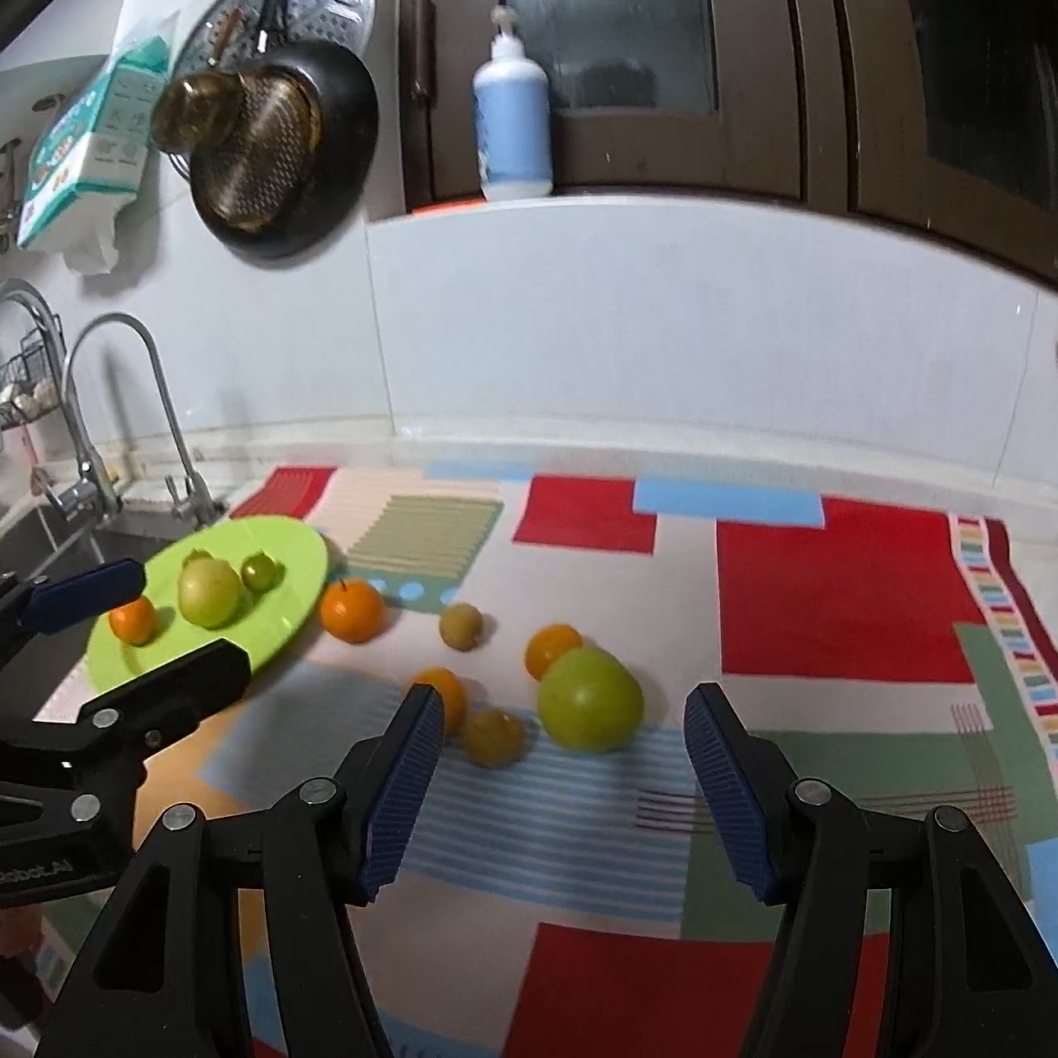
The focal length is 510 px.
(1) If the tangerine at (351, 609) were slid sideways to the farther side edge of the photo, which edge would it reach, right or left?
Solution: right
(2) Which side of the image centre has room free of the lime green plate at (294, 558), right or left?
Solution: right
